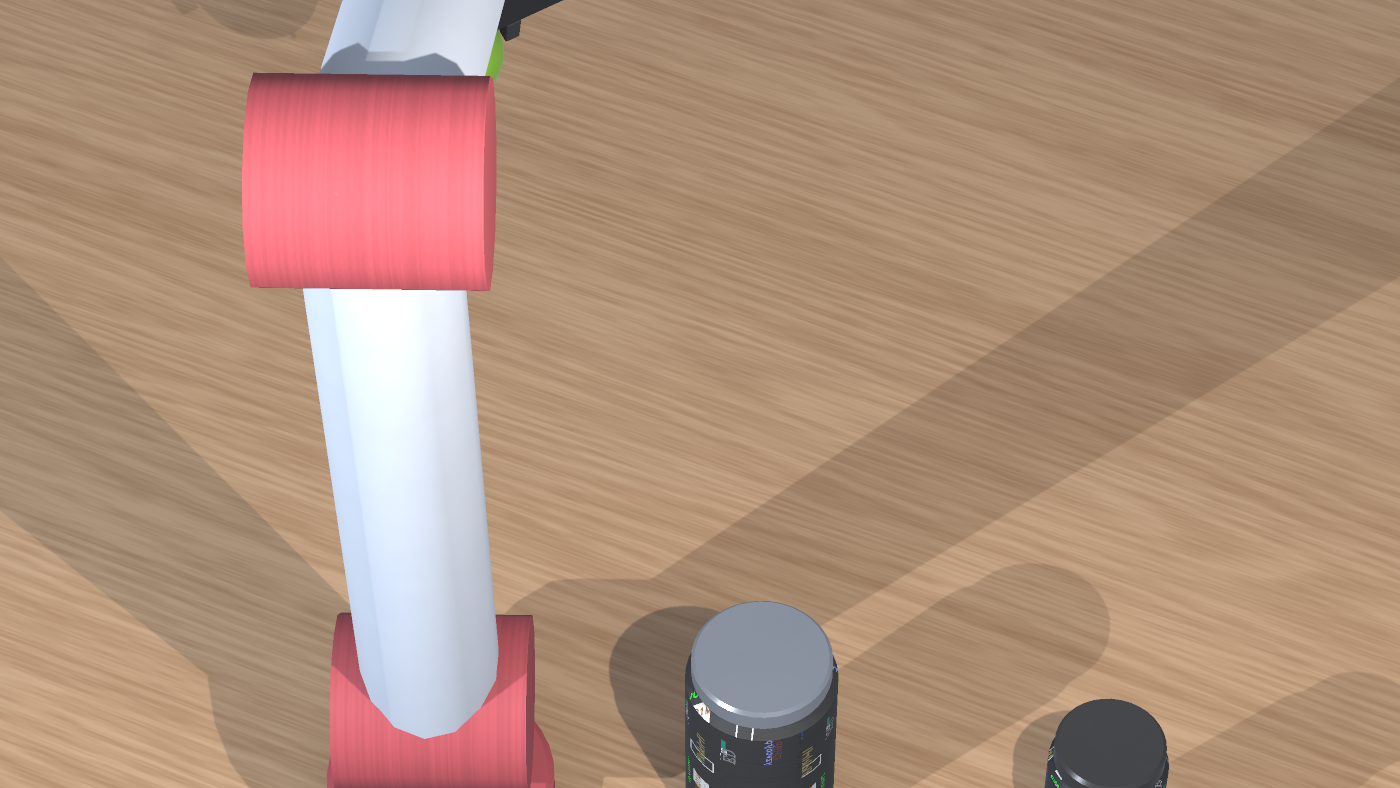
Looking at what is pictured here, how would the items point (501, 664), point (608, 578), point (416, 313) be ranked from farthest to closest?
point (608, 578), point (501, 664), point (416, 313)

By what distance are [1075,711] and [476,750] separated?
33.6 centimetres

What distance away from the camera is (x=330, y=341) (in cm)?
206.9

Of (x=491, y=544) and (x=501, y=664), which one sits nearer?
(x=501, y=664)

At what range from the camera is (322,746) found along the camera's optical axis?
8.410 feet

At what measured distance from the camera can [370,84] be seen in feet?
6.50

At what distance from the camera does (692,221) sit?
110.89 inches

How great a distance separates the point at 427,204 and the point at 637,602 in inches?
27.95

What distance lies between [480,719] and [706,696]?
126 millimetres

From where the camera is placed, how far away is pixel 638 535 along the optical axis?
104.70 inches

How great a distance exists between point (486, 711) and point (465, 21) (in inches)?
19.06

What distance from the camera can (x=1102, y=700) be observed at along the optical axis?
2.43 meters

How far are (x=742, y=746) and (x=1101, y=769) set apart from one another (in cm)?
20.0

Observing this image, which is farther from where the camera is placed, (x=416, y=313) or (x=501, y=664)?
(x=501, y=664)

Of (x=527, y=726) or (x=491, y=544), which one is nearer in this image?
(x=527, y=726)

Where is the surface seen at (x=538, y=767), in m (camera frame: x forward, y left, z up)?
(2.512, 0.094, -0.217)

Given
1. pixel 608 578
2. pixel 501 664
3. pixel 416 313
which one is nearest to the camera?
pixel 416 313

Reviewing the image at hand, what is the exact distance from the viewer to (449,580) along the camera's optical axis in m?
2.26

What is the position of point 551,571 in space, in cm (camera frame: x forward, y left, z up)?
(264.2, 9.1, -10.8)

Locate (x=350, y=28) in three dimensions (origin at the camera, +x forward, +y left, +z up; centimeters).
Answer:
(205.4, 16.6, 17.4)

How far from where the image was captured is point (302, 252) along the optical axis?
196.9 centimetres

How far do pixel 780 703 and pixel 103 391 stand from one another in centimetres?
56.1

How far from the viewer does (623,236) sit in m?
2.81
